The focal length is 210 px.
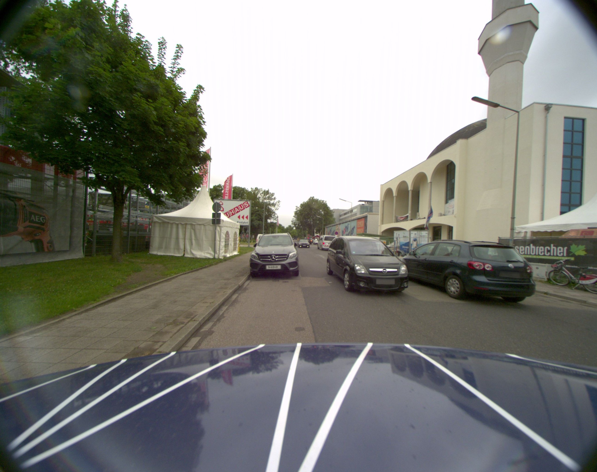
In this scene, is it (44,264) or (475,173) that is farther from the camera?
(475,173)

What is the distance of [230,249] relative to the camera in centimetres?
1424

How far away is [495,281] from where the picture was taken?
4.56 metres

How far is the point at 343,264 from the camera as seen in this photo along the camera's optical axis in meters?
6.51

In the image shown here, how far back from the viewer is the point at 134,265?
905 cm

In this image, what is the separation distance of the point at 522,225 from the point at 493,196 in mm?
3164

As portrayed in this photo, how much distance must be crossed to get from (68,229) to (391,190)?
3991 cm

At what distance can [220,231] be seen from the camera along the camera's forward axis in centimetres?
1221

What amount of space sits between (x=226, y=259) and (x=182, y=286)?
6.55m

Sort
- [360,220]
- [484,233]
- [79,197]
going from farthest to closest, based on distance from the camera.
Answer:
1. [360,220]
2. [484,233]
3. [79,197]

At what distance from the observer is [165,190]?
722 cm

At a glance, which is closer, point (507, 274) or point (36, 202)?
point (507, 274)

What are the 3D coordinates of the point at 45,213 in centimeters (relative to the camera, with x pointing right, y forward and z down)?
(-936, 771, -90)

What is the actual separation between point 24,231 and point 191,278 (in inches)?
224

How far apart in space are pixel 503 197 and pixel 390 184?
19391mm

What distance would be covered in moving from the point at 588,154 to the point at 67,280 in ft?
98.1

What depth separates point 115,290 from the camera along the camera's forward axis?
5.47m

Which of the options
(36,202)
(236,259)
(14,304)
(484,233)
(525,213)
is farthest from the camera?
(484,233)

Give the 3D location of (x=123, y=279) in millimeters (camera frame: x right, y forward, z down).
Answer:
(-5446, 6492, 1286)

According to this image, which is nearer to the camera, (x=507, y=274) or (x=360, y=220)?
(x=507, y=274)

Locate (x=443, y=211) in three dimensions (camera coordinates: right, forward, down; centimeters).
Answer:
(1745, 2535, -327)

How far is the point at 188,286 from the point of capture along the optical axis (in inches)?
263

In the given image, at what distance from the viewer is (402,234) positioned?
19596mm
